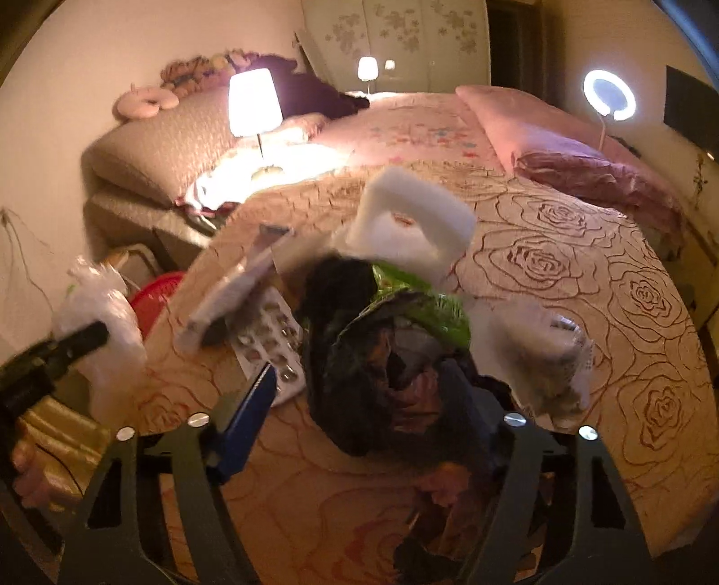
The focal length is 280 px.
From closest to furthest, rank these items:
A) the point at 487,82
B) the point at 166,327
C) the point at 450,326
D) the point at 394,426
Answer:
the point at 394,426
the point at 450,326
the point at 166,327
the point at 487,82

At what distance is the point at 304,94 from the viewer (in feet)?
3.879

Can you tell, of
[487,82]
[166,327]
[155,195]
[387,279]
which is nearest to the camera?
[387,279]

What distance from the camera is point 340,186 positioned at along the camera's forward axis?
13.50 inches

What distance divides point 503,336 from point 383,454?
0.092m

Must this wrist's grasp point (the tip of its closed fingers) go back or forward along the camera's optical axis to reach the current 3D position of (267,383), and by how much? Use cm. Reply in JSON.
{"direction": "back", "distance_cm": 2.9}

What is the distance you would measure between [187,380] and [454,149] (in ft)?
3.020

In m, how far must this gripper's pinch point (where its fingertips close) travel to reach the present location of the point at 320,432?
0.053

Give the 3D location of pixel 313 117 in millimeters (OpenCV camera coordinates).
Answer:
(-216, -876, 1147)

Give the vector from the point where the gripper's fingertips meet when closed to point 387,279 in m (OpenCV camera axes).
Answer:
(0.017, -0.046, 0.035)

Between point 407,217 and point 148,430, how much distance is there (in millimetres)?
244

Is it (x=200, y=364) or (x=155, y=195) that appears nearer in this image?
(x=200, y=364)

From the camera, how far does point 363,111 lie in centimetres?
131.9

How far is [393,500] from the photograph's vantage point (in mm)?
118

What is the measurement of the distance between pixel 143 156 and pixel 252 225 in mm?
865

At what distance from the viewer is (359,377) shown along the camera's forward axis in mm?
104

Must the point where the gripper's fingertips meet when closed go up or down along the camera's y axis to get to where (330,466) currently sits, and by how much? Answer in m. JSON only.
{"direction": "down", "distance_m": 0.059}

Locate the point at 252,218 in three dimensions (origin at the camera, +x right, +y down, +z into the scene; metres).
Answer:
(-0.128, -0.094, 0.312)

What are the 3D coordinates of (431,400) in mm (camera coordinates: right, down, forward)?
(31, 44, 108)

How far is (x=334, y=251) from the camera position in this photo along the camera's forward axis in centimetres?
18.2

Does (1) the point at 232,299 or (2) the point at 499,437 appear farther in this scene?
(1) the point at 232,299

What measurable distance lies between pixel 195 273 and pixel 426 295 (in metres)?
0.239

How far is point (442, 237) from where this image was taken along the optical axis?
16.3 cm

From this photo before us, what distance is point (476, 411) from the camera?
75 millimetres

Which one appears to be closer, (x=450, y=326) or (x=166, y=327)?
(x=450, y=326)

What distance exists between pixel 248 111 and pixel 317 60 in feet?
9.551

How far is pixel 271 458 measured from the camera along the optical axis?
0.139m
